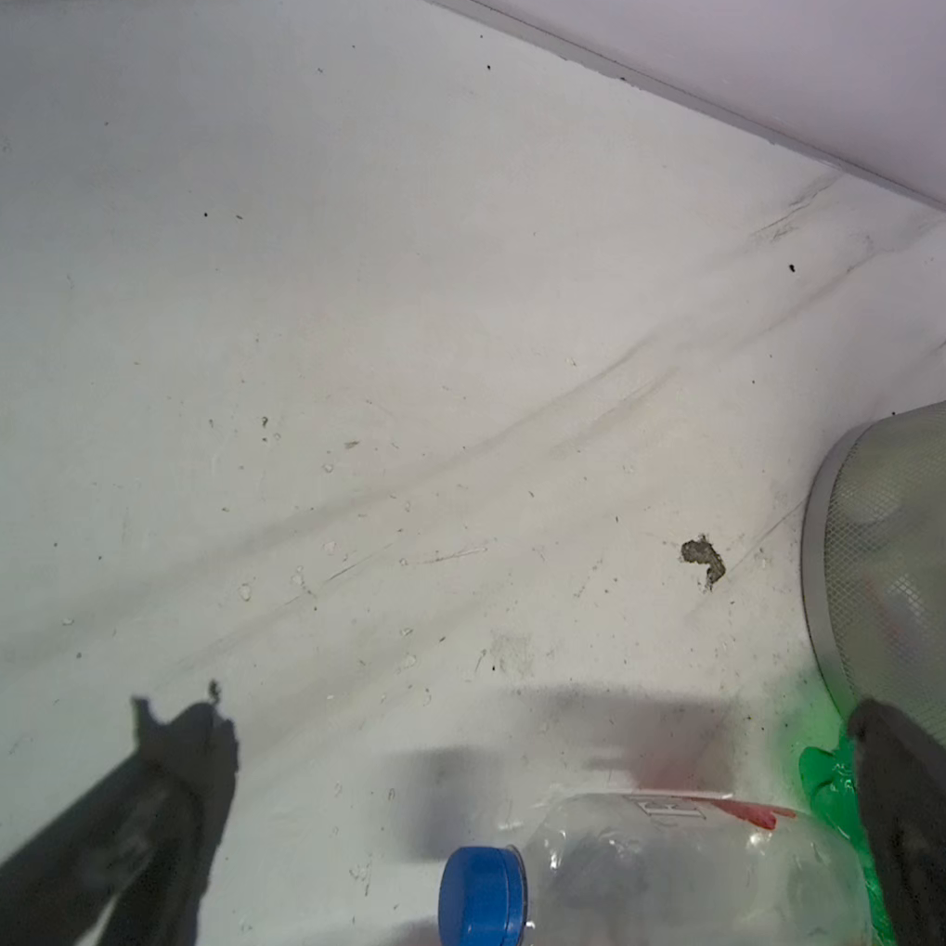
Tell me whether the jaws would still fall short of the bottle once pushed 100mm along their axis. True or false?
false
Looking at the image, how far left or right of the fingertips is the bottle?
Close to 11mm right.
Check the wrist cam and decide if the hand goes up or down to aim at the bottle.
Down from the camera's view.
